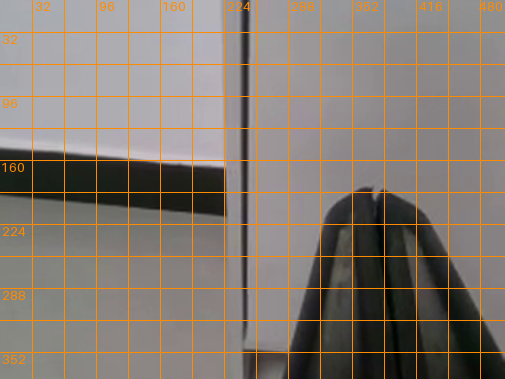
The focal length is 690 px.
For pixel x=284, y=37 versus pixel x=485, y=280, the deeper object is pixel x=485, y=280.
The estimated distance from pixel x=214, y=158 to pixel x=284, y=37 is 37 centimetres.
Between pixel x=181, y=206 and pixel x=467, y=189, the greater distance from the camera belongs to pixel x=181, y=206.
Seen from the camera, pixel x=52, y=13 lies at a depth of 58 centimetres.
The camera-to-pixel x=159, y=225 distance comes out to 68 centimetres.
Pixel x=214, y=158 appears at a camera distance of 65 centimetres.
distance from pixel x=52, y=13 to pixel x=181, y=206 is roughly 21 centimetres
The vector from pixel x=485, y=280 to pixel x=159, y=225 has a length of 37 centimetres.
